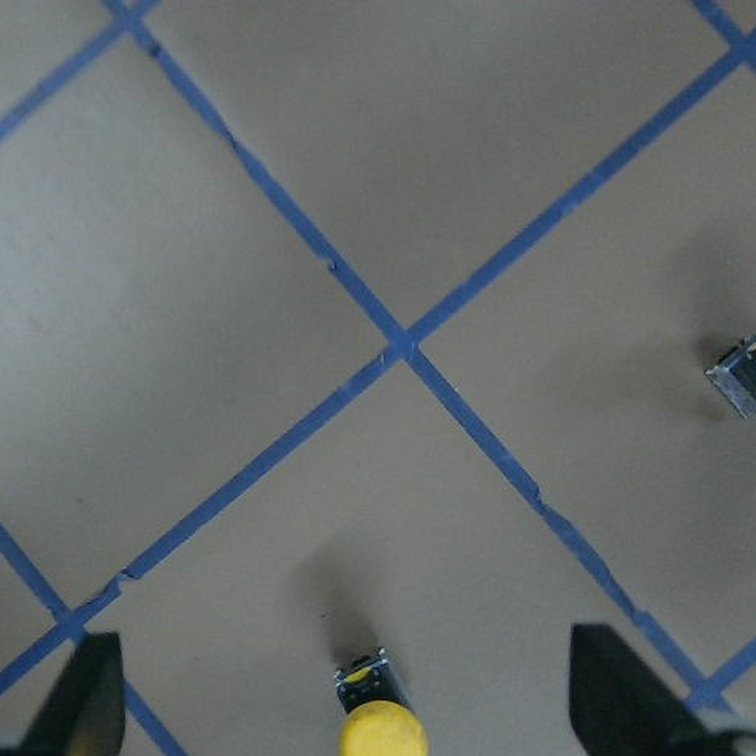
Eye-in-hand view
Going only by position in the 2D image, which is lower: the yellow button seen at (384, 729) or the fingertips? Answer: The yellow button seen at (384, 729)
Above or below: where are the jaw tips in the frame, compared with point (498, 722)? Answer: Above
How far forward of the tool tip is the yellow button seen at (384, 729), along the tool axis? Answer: 0.154 meters
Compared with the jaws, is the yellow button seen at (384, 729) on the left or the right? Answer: Right
